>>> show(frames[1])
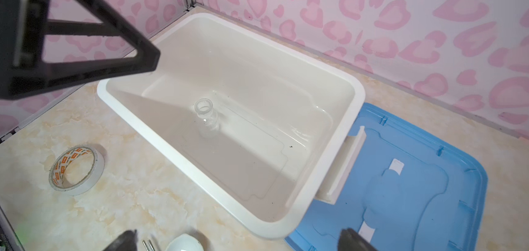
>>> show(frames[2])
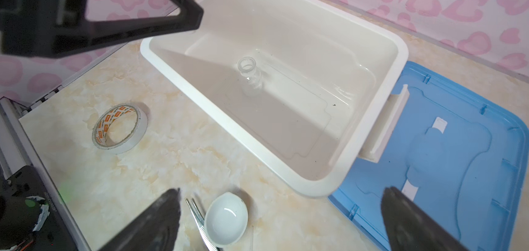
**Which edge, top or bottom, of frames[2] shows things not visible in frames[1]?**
bottom

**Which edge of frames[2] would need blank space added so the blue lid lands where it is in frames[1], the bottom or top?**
top

